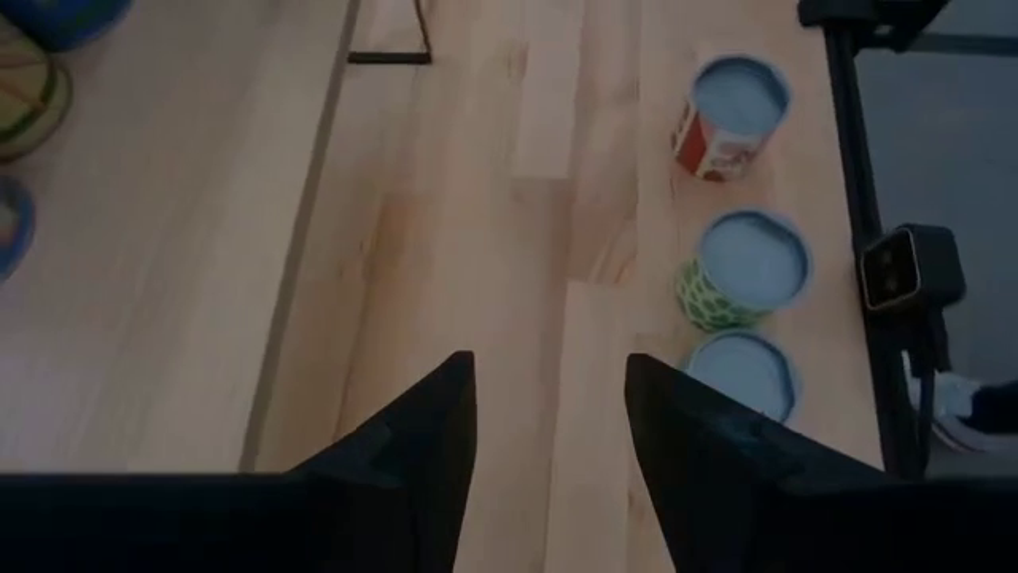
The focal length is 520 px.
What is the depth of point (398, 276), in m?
0.359
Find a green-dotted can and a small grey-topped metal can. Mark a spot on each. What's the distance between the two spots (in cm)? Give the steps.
Green-dotted can: at (743, 279), depth ≈ 29.5 cm
Small grey-topped metal can: at (737, 363), depth ≈ 30.0 cm
Gap across the image ≈ 4.9 cm
Depth gap = 30.0 - 29.5 = 0.5 cm
Total distance = √(gap across the image² + depth gap²) = √(4.9² + 0.5²) = 4.9 cm
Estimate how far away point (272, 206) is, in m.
0.215
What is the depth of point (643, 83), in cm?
40.9
